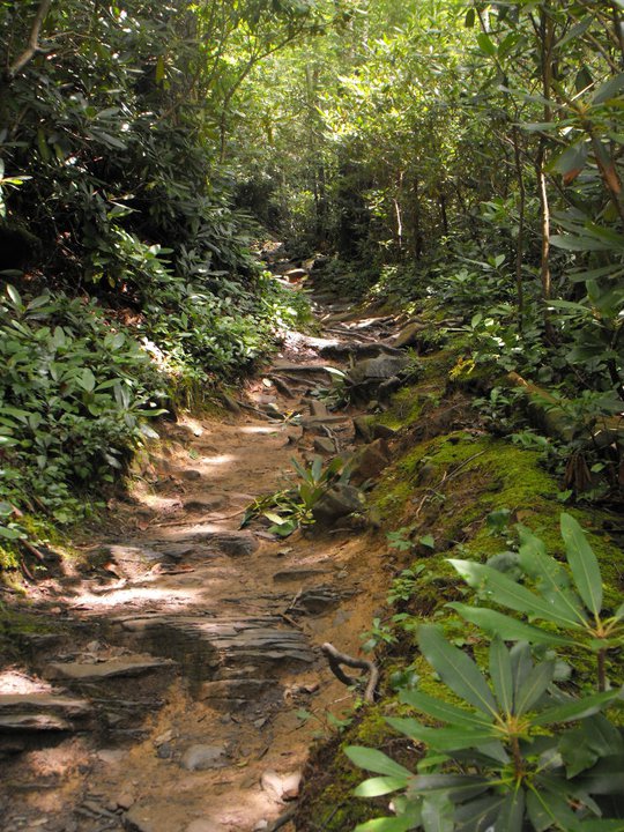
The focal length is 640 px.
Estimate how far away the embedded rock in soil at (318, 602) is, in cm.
362.9
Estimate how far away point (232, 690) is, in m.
3.010
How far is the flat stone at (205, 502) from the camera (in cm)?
548.8
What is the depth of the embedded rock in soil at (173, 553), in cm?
453.1
